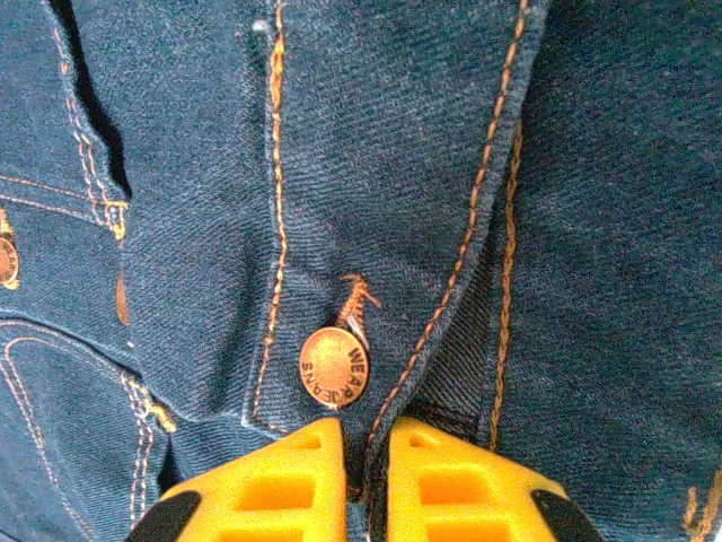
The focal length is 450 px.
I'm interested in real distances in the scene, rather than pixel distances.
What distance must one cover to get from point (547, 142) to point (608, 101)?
0.011 m

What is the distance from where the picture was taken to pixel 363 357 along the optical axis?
0.095 metres

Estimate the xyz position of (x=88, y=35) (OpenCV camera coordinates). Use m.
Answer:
(-0.069, -0.061, 0.111)

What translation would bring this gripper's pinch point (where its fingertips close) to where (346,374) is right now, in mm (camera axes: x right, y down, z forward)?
(-4, -14, 3)

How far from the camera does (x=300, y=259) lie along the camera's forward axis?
9.5cm

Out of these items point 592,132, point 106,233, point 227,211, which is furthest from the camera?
point 106,233

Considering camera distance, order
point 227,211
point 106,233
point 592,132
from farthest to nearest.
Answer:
point 106,233
point 227,211
point 592,132

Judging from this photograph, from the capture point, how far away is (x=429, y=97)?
7.6 cm

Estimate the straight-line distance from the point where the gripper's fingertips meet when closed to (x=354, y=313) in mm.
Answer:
27

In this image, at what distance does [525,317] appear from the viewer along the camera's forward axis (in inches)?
3.52

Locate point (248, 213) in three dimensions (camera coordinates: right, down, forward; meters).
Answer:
(-0.025, -0.014, 0.100)

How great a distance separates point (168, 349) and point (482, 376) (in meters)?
0.078

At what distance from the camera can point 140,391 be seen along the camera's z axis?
140 millimetres

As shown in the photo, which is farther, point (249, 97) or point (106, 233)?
point (106, 233)

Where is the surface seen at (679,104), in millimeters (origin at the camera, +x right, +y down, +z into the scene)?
(52, -28, 71)

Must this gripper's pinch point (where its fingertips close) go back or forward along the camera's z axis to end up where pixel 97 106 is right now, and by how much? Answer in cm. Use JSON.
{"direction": "forward", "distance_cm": 2.7}

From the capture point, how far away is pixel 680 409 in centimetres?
8.3

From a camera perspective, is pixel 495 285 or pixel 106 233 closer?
pixel 495 285

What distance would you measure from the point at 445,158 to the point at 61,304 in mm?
139

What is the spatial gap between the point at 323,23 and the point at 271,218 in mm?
39

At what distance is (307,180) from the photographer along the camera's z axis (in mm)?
88

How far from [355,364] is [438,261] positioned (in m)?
0.028

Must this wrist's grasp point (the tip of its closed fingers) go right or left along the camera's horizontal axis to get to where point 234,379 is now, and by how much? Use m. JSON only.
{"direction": "left", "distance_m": 0.032}

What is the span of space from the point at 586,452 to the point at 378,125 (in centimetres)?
7.6

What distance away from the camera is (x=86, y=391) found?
0.156 metres

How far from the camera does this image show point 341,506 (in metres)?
0.061
